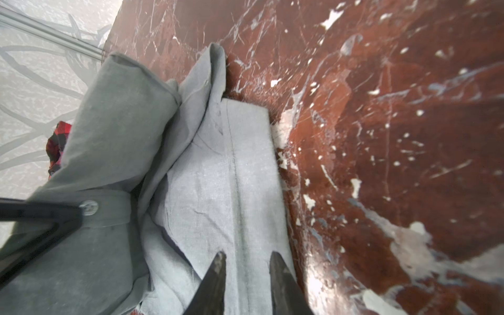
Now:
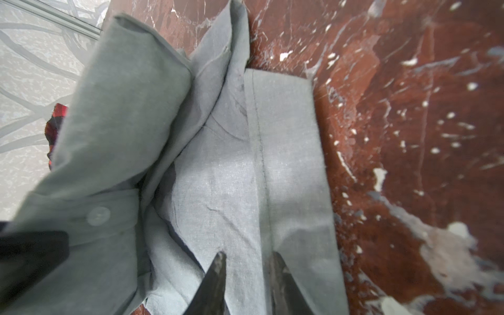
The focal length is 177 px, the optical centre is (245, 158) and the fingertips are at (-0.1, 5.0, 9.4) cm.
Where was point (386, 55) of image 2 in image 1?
[356, 86]
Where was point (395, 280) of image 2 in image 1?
[372, 274]
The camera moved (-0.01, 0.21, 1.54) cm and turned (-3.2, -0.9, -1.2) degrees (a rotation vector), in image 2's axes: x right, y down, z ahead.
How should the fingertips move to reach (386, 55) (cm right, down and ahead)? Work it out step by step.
Match in image 1: (356, 86)
Lens distortion: small
Without the rotation = (356, 86) rotated by (3.2, 0.9, 1.2) degrees = (364, 76)
Shift in x = 364 − 386 = -22 px
Pixels from centre = 364 − 245 = 119 px
Depth = (focal length × move right − pixels from centre × move ahead) ÷ shift = (177 × (-0.01) − 119 × 1.54) ÷ (-22) = (-1.77 − 183.26) ÷ (-22) = -185.03 ÷ (-22) = 8.4 cm
Right of the camera ≈ 6.7 cm
Down from the camera ≈ -4.6 cm
Offset = (right, down, depth) − fingertips = (6.7, -4.6, 8.4) − (-0.1, 5.0, 9.4) = (6.8, -9.6, -1.0) cm
If I closed now, would that point be between the fingertips? no
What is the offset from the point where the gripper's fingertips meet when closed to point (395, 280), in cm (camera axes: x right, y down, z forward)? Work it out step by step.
Match in image 1: (372, 274)
Lens distortion: small
Without the rotation = (372, 274) rotated by (3.2, 0.9, 1.2) degrees = (369, 264)
Shift in x = 369 − 395 = -26 px
Pixels from centre = 369 − 245 = 124 px
Depth = (focal length × move right − pixels from centre × move ahead) ÷ shift = (177 × (-0.01) − 124 × 1.54) ÷ (-26) = (-1.77 − 190.96) ÷ (-26) = -192.73 ÷ (-26) = 7.4 cm
Right of the camera ≈ 6.3 cm
Down from the camera ≈ 4.8 cm
Offset = (right, down, depth) − fingertips = (6.3, 4.8, 7.4) − (-0.1, 5.0, 9.4) = (6.4, -0.2, -2.0) cm
If I closed now, would that point be between the fingertips? no
